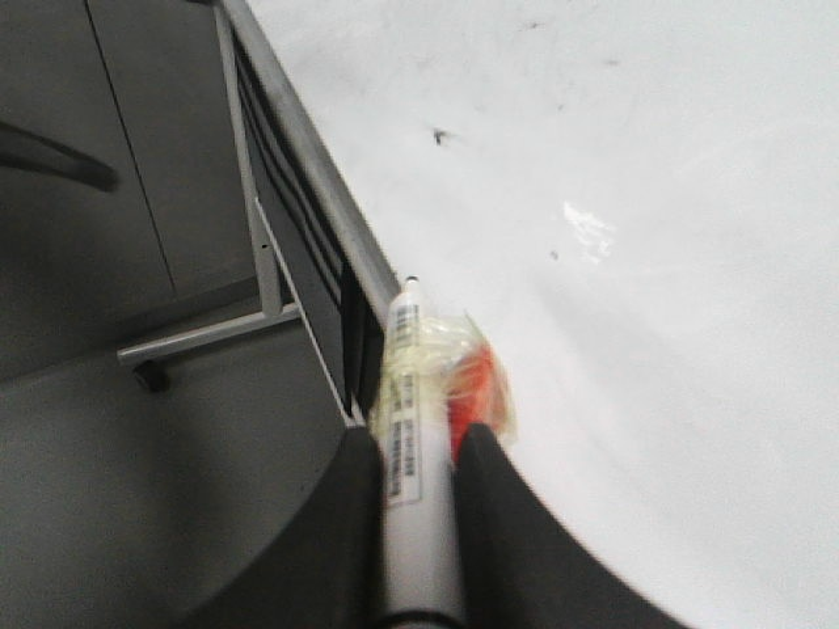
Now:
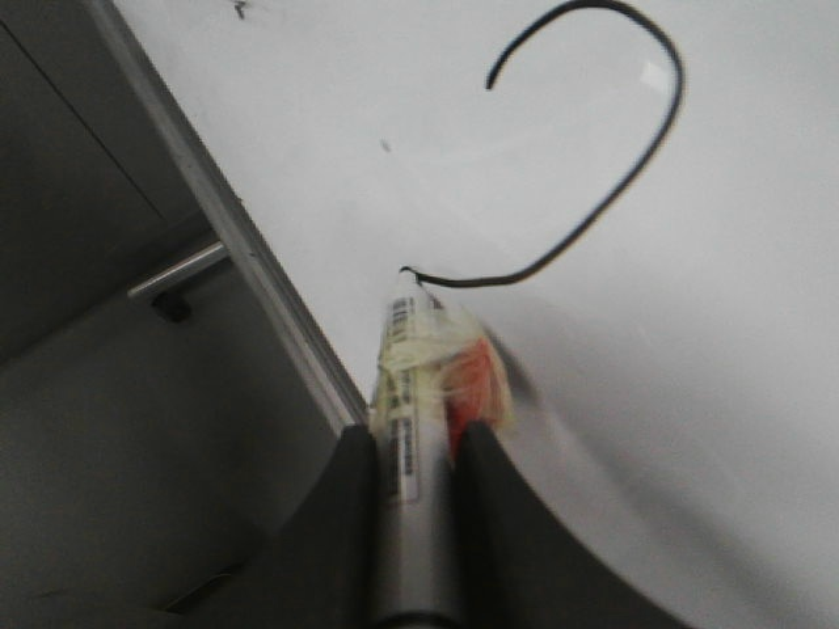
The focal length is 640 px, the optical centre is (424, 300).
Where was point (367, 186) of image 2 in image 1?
[528, 280]
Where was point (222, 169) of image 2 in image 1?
[384, 247]
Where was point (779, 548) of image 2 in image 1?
out of view
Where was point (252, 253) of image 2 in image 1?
hidden
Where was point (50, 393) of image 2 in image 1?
[1, 435]
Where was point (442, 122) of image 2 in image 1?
[606, 247]
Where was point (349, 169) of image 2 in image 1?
[513, 266]
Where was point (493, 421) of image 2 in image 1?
moved
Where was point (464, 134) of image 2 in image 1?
[625, 258]
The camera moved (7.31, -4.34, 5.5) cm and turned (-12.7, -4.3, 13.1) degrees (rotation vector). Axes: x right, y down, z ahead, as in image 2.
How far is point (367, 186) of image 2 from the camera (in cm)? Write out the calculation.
In image 1: (528, 280)
Lens distortion: small
With the camera's turn undone = (528, 280) rotated by (12.7, 4.3, -13.1) degrees = (558, 104)
Disparity in x = 558 - 367 = 191 px
Pixels from centre = 558 - 424 = 134 px
Depth = (focal length × move right - pixels from centre × move ahead) / disparity = (640 × 7.31 - 134 × 5.5) / 191 = (4678.4 - 737) / 191 = 3941.4 / 191 = 20.6 cm
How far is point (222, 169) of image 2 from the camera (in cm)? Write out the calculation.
In image 1: (384, 247)
Lens distortion: small
With the camera's turn undone = (384, 247) rotated by (12.7, 4.3, -13.1) degrees = (403, 106)
Disparity in x = 403 - 222 = 181 px
Pixels from centre = 403 - 424 = -21 px
Depth = (focal length × move right - pixels from centre × move ahead) / disparity = (640 × 7.31 - (-21) × 5.5) / 181 = (4678.4 - (-115.5)) / 181 = 4793.9 / 181 = 26.5 cm
